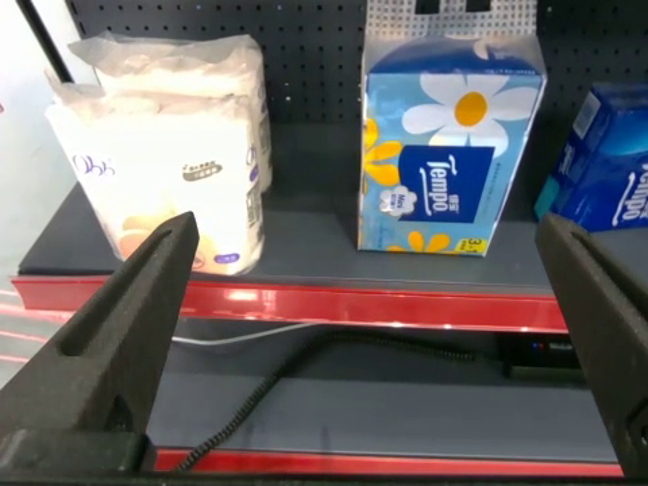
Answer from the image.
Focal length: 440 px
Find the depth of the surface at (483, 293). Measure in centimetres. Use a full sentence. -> From where the picture was taken, the surface at (483, 293) is about 43.5 centimetres away.
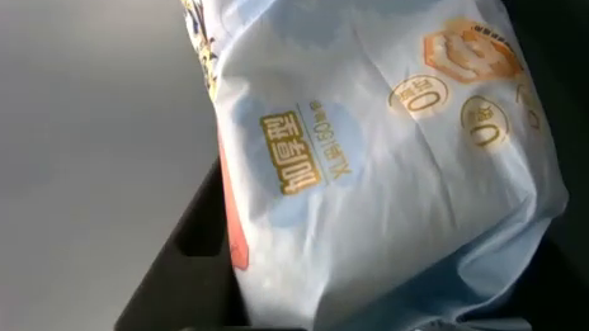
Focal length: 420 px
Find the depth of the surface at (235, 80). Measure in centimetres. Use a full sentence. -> From where the picture was taken, the surface at (235, 80) is about 7.9 centimetres away.
